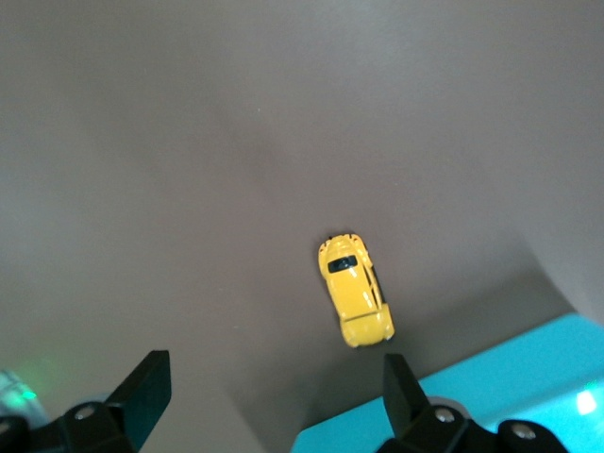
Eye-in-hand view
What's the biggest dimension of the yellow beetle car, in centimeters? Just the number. 10.3
